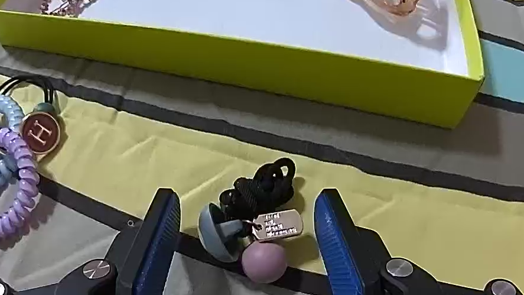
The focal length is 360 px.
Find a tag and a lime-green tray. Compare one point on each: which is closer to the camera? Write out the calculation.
Tag: at (259, 226), depth ≈ 11.4 cm
Lime-green tray: at (236, 60), depth ≈ 15.1 cm
Comparison: 11.4 < 15.1
Closer: tag
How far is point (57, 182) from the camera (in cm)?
14.4
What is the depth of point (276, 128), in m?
0.153
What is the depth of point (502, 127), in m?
0.142
